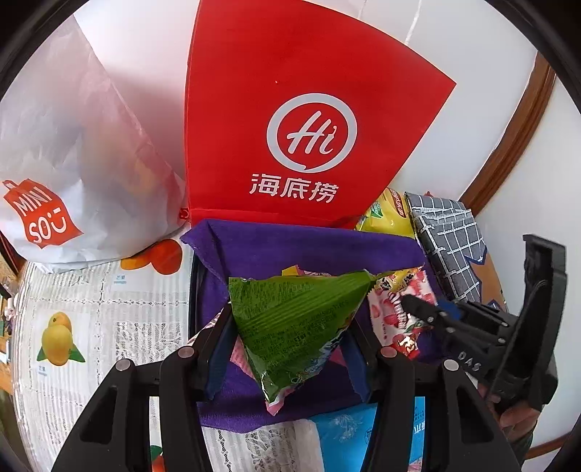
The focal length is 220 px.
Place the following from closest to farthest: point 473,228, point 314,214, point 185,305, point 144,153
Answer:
1. point 144,153
2. point 185,305
3. point 314,214
4. point 473,228

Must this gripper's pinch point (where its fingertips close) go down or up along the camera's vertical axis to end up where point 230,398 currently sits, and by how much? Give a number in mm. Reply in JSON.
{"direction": "down", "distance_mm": 97}

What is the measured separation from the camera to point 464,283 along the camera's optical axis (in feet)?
1.059

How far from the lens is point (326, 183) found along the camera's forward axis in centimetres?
22.8

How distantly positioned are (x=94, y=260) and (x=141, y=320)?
0.092 meters

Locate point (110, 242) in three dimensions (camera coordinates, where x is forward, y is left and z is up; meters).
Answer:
(0.177, 0.180, 0.011)

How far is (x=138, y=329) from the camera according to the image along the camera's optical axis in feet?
0.601

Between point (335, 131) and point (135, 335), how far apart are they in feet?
0.905

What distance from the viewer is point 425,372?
6.5 cm

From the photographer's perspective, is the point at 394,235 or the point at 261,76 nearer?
the point at 261,76

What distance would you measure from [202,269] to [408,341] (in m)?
0.254

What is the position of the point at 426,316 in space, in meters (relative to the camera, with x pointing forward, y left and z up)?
(0.160, -0.122, -0.055)

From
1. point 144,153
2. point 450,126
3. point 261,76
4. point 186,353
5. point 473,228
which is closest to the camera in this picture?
point 186,353

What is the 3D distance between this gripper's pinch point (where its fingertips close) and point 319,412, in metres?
0.103

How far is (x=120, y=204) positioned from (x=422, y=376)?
243 millimetres

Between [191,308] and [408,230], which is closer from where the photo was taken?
[191,308]

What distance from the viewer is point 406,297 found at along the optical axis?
18.9 centimetres

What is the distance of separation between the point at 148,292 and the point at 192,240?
0.078m

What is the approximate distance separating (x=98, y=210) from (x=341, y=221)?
0.904 ft

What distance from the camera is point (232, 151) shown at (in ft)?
0.592

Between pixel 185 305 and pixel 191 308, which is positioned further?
pixel 185 305

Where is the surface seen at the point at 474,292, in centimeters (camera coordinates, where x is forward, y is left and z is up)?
(32.6, -38.1, -8.0)

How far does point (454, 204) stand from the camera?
15.63 inches

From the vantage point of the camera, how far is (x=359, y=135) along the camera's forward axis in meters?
0.181

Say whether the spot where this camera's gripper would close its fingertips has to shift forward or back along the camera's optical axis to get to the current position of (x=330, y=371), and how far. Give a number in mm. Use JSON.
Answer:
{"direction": "forward", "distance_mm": 68}

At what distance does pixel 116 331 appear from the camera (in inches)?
6.75

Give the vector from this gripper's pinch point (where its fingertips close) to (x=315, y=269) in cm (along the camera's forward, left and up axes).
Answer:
(14.9, -3.7, 1.3)
